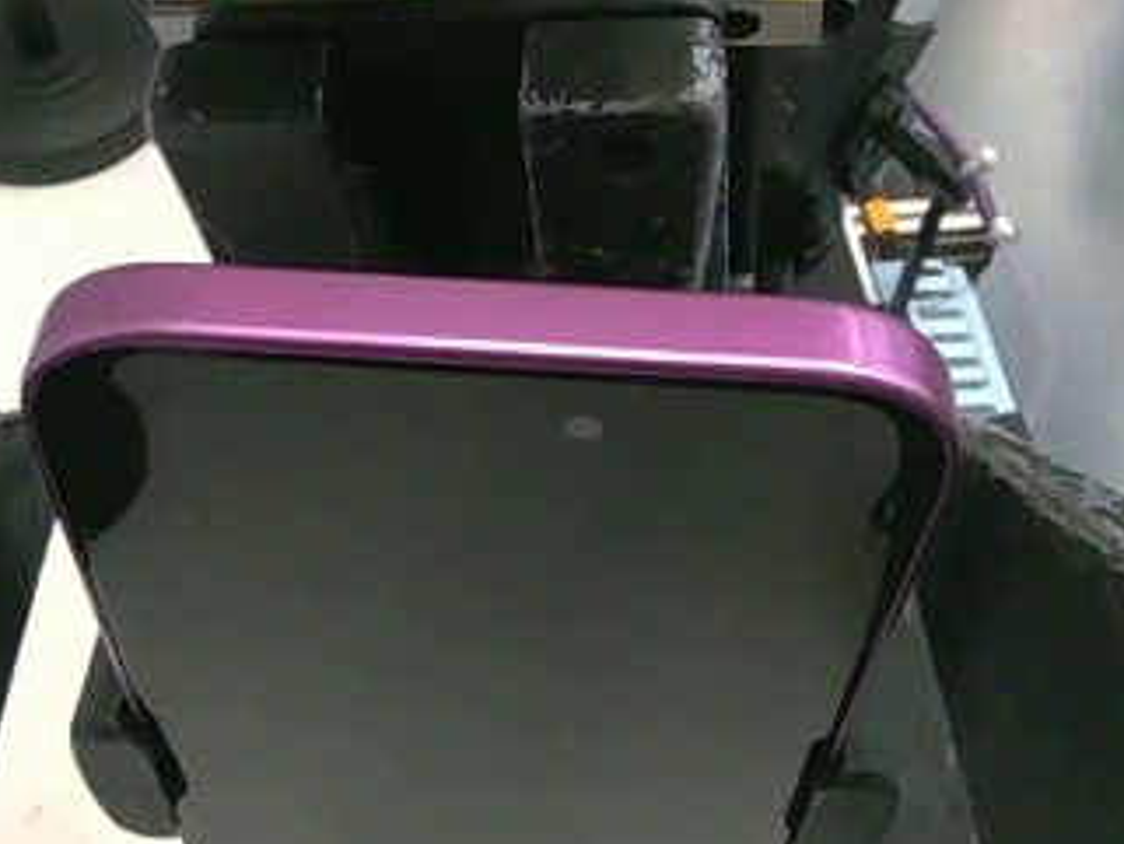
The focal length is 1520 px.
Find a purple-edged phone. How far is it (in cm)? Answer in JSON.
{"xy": [498, 527], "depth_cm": 12.4}
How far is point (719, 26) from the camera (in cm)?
17.0
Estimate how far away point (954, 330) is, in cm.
59.8
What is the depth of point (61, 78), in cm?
62.4
